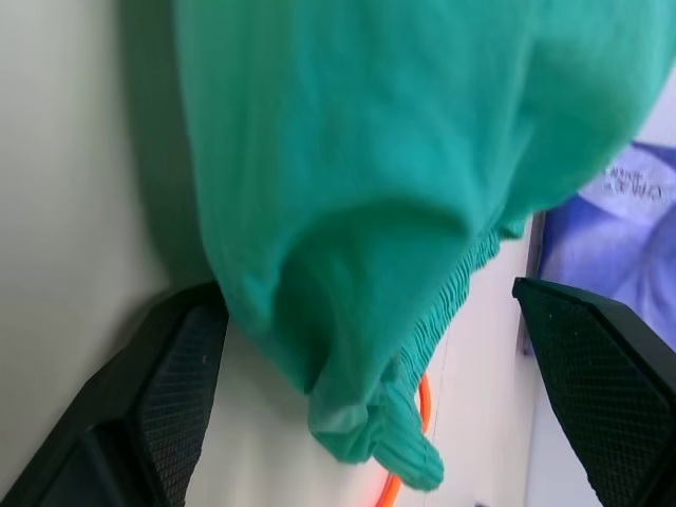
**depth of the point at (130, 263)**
8.0 cm

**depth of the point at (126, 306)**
8.1 cm

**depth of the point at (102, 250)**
7.6 cm

